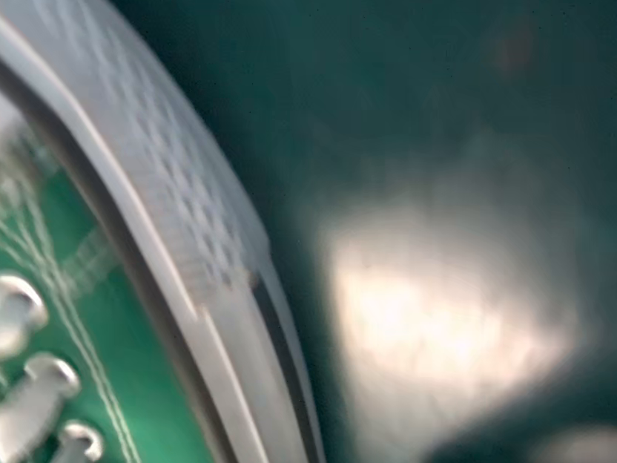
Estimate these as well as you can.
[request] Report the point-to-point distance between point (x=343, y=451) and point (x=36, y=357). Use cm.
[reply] 6.3 cm.
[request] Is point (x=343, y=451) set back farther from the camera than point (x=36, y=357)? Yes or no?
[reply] Yes.
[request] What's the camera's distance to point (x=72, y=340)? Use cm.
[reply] 7.8 cm.
